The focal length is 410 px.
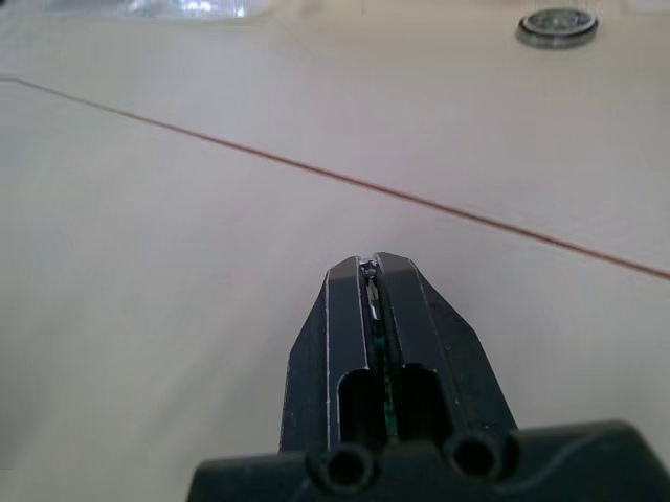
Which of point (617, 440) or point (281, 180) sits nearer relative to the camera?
point (617, 440)

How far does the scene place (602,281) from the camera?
15.2 centimetres

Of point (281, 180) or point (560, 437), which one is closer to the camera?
point (560, 437)

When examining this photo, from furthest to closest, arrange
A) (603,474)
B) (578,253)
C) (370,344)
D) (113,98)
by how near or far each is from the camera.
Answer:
1. (113,98)
2. (578,253)
3. (370,344)
4. (603,474)

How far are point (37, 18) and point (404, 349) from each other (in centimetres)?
51.3

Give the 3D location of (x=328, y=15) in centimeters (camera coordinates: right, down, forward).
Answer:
(-0.6, -20.3, 35.7)

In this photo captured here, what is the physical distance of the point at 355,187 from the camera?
0.200m

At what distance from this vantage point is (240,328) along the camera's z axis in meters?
0.150

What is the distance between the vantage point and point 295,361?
70 mm

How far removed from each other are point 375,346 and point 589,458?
0.032 meters

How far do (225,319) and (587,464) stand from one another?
0.128 meters

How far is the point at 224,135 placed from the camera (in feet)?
0.782

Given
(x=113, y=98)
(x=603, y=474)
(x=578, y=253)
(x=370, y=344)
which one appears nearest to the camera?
(x=603, y=474)

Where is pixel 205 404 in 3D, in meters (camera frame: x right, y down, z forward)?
(-0.042, 0.051, 0.131)

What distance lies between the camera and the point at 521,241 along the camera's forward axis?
6.57 inches

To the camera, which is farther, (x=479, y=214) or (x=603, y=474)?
(x=479, y=214)

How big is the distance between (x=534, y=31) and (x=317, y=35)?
161 millimetres

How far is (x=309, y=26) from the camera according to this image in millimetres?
343

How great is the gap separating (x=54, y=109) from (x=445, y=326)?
0.310m

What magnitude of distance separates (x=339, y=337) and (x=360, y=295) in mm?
11

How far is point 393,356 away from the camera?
0.212 feet

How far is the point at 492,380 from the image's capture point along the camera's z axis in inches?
2.44

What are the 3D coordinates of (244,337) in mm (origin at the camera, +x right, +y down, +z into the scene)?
(-32, 33, 148)
